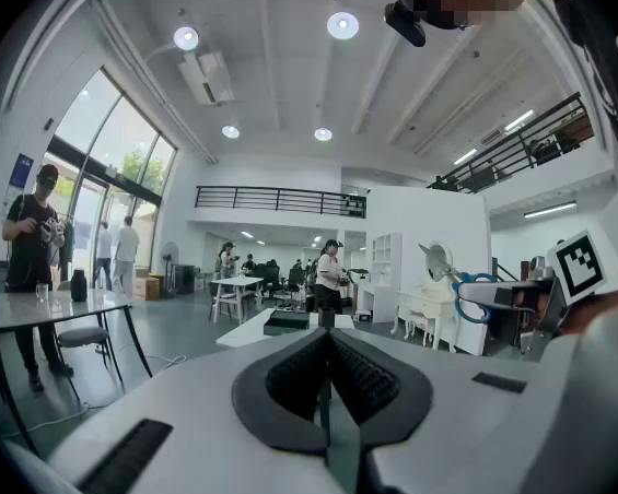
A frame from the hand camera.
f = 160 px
At what distance from the camera does pixel (201, 249) appear?
=> 6.04 metres
What's the depth of pixel (392, 271) in this frame?
=> 3.08 metres
Of pixel (307, 236) and pixel (268, 263), is the latter farther from the camera? Yes or no?
=> No
Please determine how far apart pixel (307, 236) and pixel (392, 271) are.
=> 3.93 metres
If you measured straight from pixel (201, 249) to pixel (314, 143) with a ruler, what would you get?
=> 5.95 metres
Pixel (407, 168) is how far from the camera?
=> 5.68 metres
From this vantage point, how far off is pixel (314, 143)?
=> 5.63 metres
